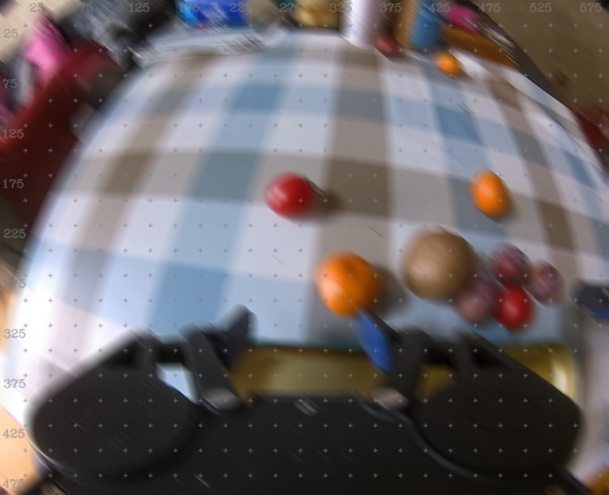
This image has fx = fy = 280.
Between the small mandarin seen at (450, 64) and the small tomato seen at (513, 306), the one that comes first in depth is the small tomato.
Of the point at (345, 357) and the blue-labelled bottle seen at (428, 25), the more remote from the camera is the blue-labelled bottle seen at (428, 25).
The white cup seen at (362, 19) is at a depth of 0.333m.
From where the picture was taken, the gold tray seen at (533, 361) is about 0.180m away.
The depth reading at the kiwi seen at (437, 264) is 0.180m.
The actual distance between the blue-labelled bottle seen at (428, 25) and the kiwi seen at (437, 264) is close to 0.407m.
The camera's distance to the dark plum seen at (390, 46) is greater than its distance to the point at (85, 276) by 0.122m.
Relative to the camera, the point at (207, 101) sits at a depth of 0.315m.
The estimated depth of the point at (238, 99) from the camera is 0.315m.
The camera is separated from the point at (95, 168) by 0.277m.
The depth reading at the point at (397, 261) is 0.227m.
